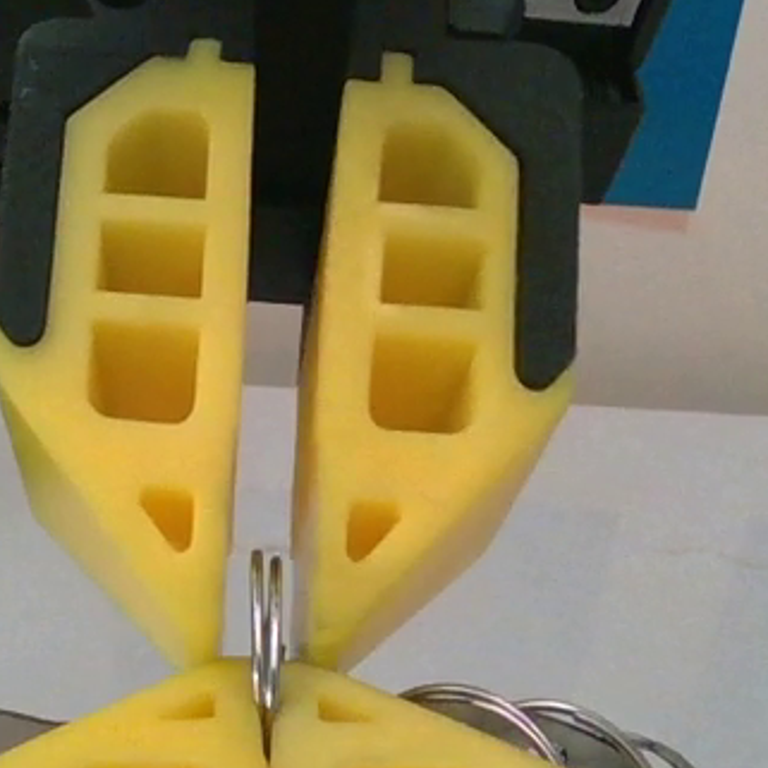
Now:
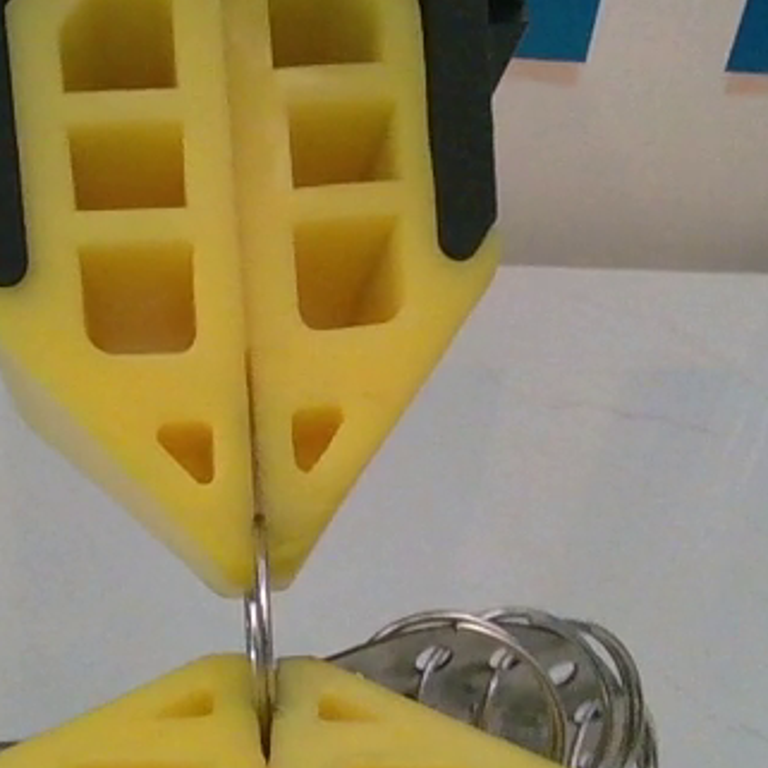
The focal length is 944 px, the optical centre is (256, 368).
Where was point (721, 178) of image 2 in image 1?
out of view
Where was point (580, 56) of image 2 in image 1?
[689, 204]
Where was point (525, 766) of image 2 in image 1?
on the gripper
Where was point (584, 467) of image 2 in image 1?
[700, 615]
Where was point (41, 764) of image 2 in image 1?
on the gripper
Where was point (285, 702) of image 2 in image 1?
on the gripper
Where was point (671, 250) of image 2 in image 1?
out of view
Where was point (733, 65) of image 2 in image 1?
out of view
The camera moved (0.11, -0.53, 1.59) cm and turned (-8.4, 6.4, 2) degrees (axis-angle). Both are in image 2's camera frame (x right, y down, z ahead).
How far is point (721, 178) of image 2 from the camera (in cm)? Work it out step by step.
Same point in image 1: out of view, so can't triangulate
Depth by eye ~ 72.1 cm
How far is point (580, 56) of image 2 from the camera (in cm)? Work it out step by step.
Same point in image 1: (689, 204)
Lens distortion: small
Corrected for the turn = (689, 204) rotated by (8.4, -6.4, -2) degrees = (572, 54)
Disparity in x = 572 - 580 = -8 px, too small to triangulate
Depth by eye ~ 65.9 cm
